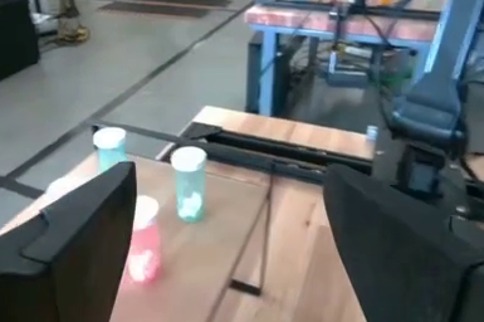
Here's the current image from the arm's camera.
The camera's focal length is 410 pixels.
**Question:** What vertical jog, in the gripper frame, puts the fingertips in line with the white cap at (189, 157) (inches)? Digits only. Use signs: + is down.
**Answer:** 3.7

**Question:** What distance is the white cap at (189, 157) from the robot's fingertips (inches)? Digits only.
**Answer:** 8.9

